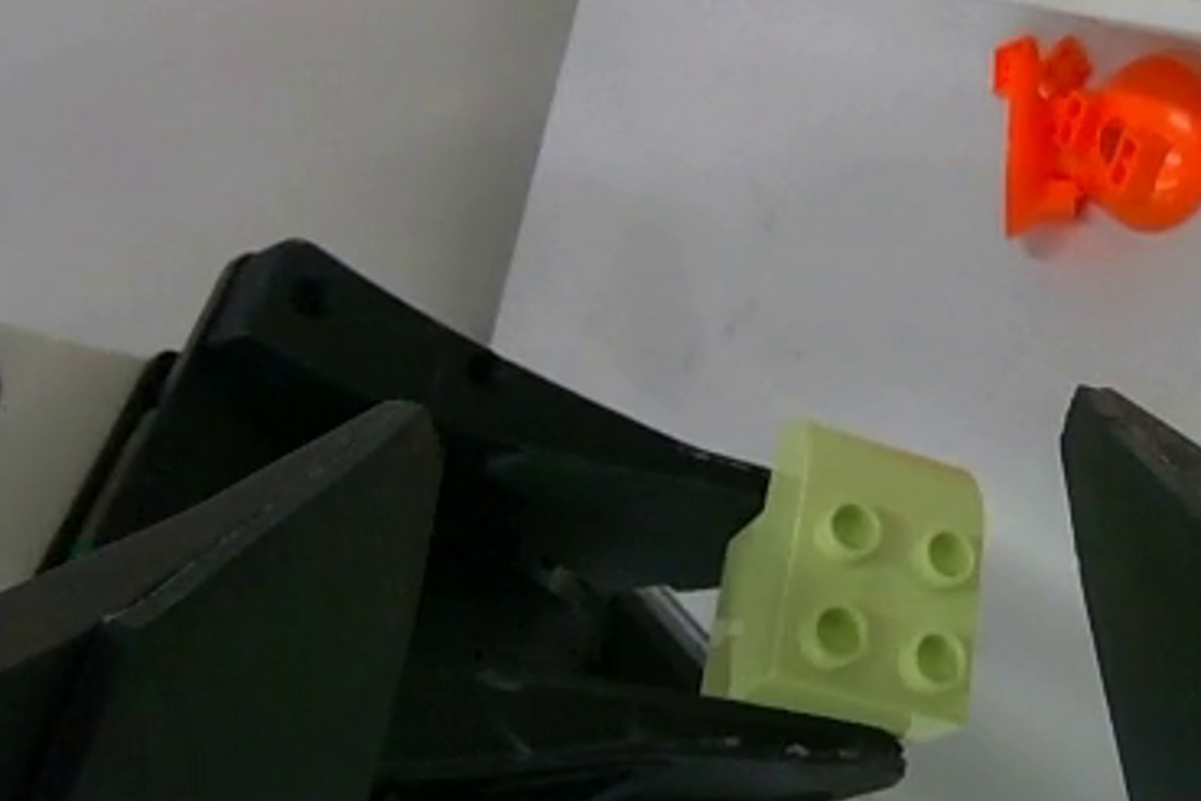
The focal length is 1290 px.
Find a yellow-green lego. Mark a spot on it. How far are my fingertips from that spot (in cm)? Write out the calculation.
Where the fingertips would meet: pixel (748, 420), depth ~ 14.9 cm
Yellow-green lego: pixel (847, 600), depth ~ 19.5 cm
Ahead = object depth - fingertip depth = 19.5 - 14.9 = 4.6 cm
Right of the fingertips ~ 1.3 cm
Down from the fingertips ~ 3.3 cm
Straight-line distance = sqrt(ahead**2 + right**2 + down**2) = sqrt(4.6**2 + 1.3**2 + 3.3**2) = 5.8 cm
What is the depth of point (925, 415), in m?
0.412
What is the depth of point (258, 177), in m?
0.756
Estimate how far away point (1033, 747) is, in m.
0.346
